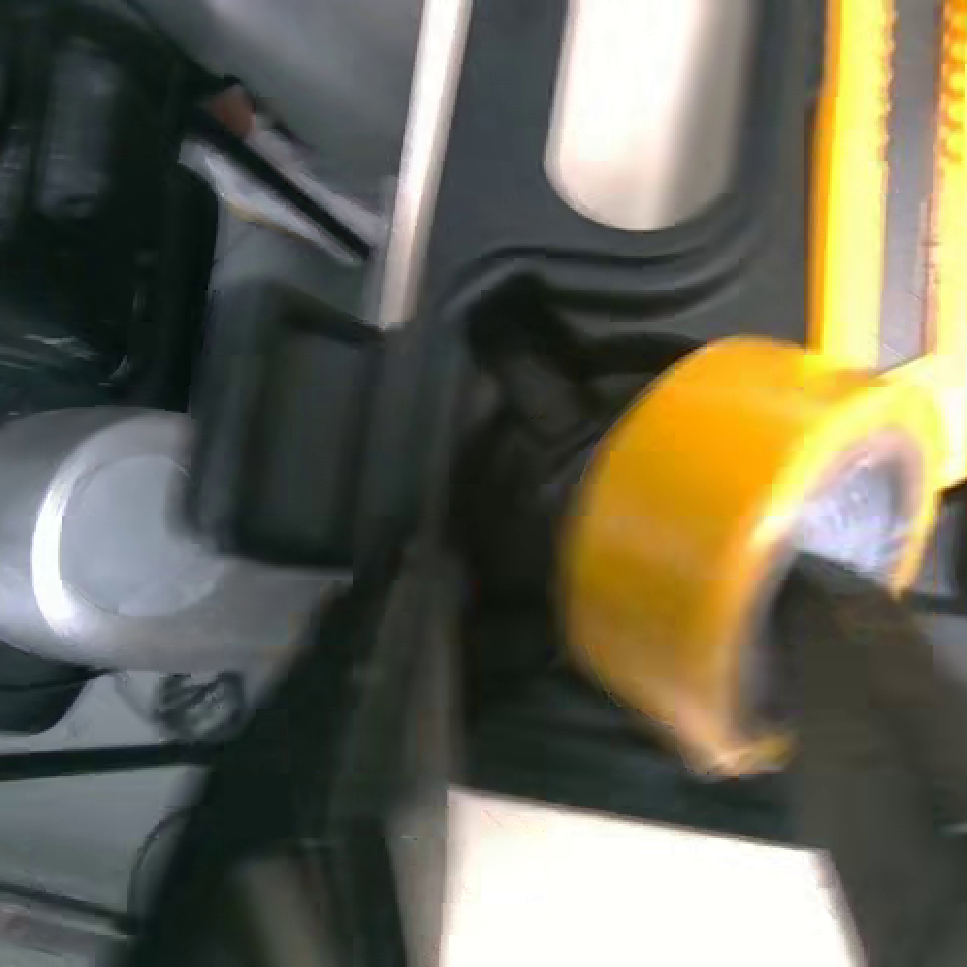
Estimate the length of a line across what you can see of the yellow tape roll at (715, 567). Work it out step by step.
True span ~ 4.3 cm
Edge pixels: (623, 700), (851, 373)
Apparent span = sqrt((851 - 623)**2 + (700 - 373)**2) = 399 px
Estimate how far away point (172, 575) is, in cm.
27.6
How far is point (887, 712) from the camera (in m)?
0.065
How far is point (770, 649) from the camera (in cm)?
7.9
